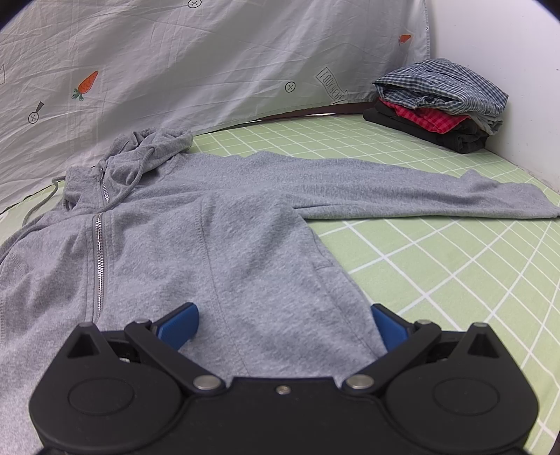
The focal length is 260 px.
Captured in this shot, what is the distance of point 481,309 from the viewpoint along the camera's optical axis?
5.79 inches

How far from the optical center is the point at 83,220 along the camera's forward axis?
0.184 m

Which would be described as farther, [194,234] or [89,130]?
[89,130]

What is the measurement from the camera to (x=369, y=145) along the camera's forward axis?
422 millimetres

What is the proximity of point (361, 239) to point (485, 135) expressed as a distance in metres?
0.543

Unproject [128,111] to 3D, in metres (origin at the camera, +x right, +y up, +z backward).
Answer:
(-0.323, 0.270, -0.415)

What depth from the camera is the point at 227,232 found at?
19.7 centimetres

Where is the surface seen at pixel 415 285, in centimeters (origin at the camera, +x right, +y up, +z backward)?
(9.5, -3.1, -17.2)

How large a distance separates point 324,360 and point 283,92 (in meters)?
0.549

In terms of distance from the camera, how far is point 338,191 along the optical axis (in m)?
0.264

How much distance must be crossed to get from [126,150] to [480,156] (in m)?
0.711

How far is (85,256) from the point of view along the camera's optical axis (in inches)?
6.84

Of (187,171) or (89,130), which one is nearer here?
(187,171)

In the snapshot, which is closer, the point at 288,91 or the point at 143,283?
the point at 143,283

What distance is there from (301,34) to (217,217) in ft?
1.659

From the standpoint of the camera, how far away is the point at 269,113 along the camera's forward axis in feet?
1.742

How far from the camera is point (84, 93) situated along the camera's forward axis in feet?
1.141
